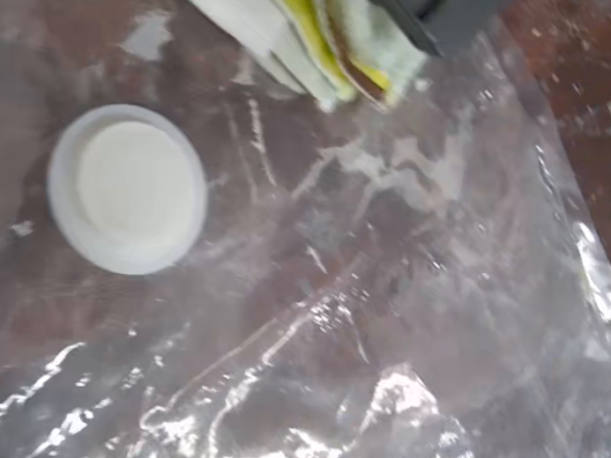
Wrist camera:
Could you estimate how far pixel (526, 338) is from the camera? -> 28 cm
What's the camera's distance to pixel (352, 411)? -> 24 cm
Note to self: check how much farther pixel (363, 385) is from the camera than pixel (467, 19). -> 9 cm
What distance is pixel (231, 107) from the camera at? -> 22 cm
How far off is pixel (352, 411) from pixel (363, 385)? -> 1 cm
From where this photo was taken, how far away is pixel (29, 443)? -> 19 cm
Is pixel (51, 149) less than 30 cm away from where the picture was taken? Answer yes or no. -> yes
